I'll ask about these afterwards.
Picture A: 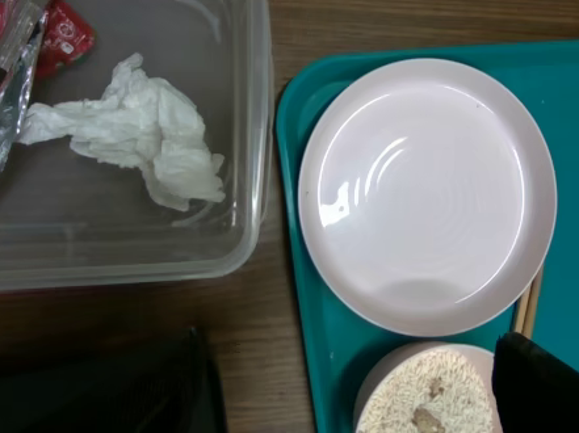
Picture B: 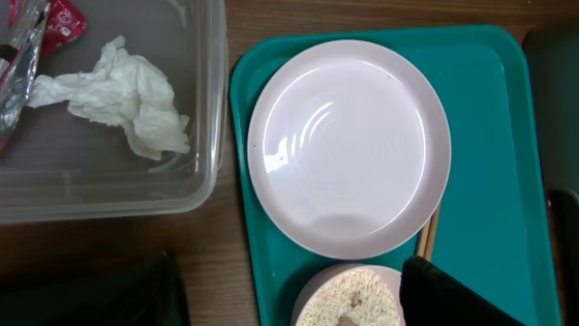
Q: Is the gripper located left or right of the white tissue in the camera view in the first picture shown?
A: right
